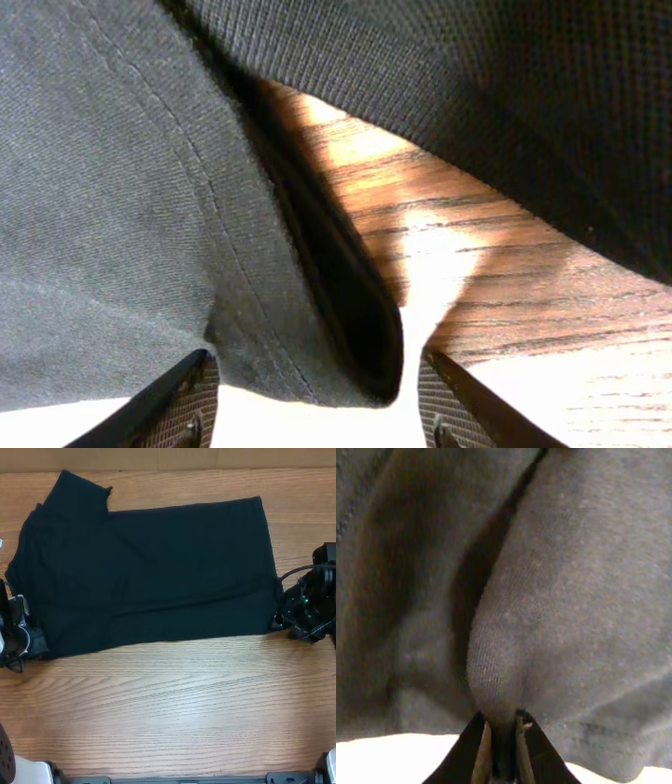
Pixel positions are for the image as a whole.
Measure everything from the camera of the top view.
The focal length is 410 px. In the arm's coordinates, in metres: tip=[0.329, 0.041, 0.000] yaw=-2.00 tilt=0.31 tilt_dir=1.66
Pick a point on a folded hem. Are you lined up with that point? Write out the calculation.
Folded hem: at (321, 314)
Spot straight below the gripper: (315, 372)
Gap right in the picture: about 0.003 m
Gap up in the picture: about 0.025 m
Picture right, in the arm's axes = (cos(yaw), sin(yaw)) = (cos(-2.00), sin(-2.00)) = (-0.416, -0.909)
Picture up, in the arm's axes = (-sin(yaw), cos(yaw)) = (0.909, -0.416)
Move = gap right * picture right + gap up * picture up = 0.003 * (-0.416, -0.909) + 0.025 * (0.909, -0.416) = (0.021, -0.013) m
Goal = tip + move = (0.329, 0.041) + (0.021, -0.013) = (0.350, 0.028) m
Distance to move = sqrt(0.021^2 + (-0.013)^2) = 0.025 m
Lined up (within 0.02 m)? 0.025 >= 0.02, so no
